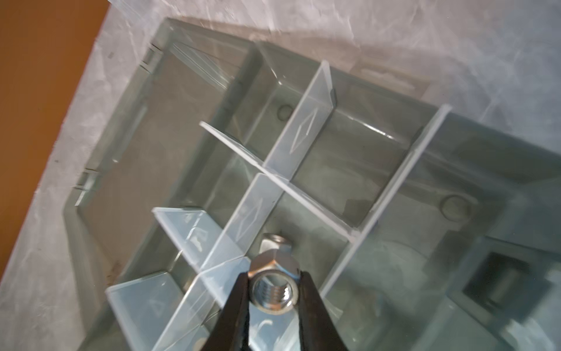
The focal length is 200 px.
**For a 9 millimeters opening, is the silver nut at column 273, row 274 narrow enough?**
No.

